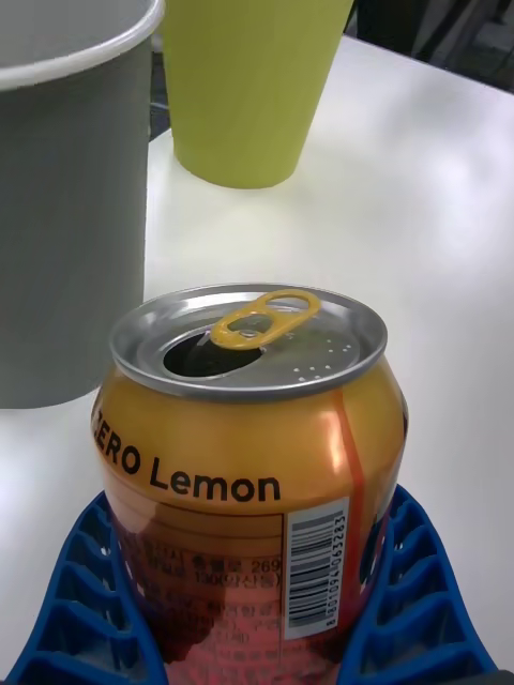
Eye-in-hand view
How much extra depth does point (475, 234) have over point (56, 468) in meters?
0.23 metres.
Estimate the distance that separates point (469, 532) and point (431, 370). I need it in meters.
0.14 metres.
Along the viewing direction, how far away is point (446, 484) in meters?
0.32 metres.
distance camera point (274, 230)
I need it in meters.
0.46 metres.
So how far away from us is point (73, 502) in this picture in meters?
0.28 metres.
